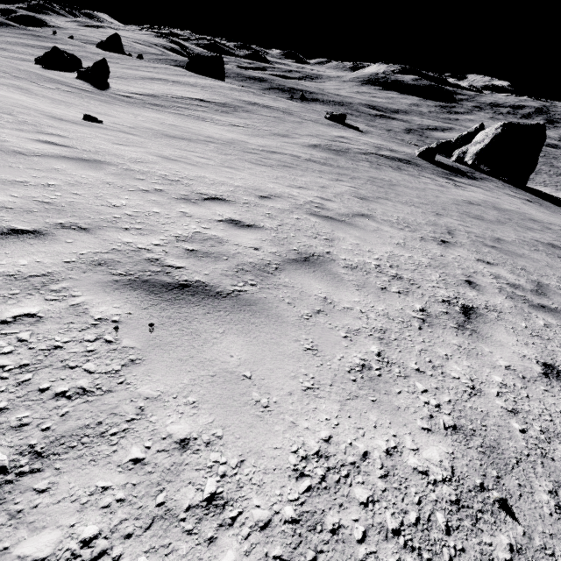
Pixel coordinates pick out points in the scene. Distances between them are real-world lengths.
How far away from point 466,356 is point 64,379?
10.5 feet

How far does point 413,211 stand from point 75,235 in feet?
32.4

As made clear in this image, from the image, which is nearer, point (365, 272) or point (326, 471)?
point (326, 471)

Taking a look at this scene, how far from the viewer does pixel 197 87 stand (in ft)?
138

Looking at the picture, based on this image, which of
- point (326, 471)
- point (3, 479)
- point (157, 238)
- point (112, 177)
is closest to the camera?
point (3, 479)

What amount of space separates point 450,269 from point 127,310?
5.30 meters

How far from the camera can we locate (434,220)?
9.30m

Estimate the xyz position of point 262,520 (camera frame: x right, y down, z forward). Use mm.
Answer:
(-70, 929, 1087)

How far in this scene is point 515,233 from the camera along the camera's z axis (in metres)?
11.1

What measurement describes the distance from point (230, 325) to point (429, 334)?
2083mm

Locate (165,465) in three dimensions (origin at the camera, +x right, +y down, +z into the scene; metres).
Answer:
(-0.47, 0.75, 1.14)

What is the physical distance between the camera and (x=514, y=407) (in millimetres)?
2293

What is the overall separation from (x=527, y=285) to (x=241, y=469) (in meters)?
7.02

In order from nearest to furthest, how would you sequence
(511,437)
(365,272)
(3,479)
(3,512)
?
1. (3,512)
2. (3,479)
3. (511,437)
4. (365,272)

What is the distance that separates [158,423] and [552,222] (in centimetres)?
2298

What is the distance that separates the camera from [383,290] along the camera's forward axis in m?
3.48

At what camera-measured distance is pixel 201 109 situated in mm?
25500

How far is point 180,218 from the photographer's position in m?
3.57

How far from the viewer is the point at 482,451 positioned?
176 centimetres

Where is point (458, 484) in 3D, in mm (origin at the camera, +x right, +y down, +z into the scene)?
(956, 1093, 1504)

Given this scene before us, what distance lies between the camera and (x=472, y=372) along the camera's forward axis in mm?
2539

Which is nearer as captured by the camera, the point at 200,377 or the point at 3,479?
the point at 3,479

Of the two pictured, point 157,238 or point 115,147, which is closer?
point 157,238
